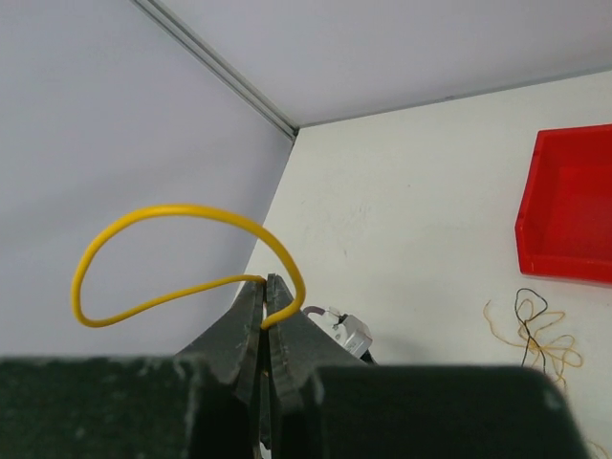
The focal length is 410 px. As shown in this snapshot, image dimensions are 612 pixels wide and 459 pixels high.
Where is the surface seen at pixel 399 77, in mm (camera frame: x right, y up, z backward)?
(173, 284, -793)

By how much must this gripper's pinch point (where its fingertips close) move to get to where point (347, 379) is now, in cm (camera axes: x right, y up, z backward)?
(1.8, 0.8, 11.6)

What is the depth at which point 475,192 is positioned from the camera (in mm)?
670

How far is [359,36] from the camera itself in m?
0.734

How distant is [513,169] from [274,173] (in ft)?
1.891

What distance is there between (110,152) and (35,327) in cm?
34.3

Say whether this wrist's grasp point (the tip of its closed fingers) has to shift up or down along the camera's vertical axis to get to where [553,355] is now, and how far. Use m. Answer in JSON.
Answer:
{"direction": "down", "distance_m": 0.130}

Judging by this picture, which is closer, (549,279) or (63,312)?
(549,279)

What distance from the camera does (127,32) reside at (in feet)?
2.529

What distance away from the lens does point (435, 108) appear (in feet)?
2.623

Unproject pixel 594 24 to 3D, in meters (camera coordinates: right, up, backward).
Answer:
(0.387, 0.277, -0.592)

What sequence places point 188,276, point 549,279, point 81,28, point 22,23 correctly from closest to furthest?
point 549,279, point 22,23, point 81,28, point 188,276

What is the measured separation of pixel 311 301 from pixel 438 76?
46.7 cm

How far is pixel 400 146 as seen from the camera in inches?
32.05

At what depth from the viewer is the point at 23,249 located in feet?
2.160

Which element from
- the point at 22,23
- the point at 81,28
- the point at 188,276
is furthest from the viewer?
the point at 188,276

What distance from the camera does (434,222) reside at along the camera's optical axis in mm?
691

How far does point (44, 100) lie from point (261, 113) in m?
0.489

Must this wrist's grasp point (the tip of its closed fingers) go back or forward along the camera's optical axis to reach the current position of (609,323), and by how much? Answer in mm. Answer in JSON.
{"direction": "forward", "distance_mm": 345}

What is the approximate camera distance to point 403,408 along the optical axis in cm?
3.1

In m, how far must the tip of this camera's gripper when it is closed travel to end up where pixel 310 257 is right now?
0.686

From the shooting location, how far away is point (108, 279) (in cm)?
76.7

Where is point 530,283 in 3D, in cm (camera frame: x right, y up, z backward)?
(29.1, -7.1, -56.3)

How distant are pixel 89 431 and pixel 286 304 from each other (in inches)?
3.27

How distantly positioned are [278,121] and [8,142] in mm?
602

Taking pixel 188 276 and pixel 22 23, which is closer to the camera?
pixel 22 23

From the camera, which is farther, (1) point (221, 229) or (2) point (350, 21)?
(1) point (221, 229)
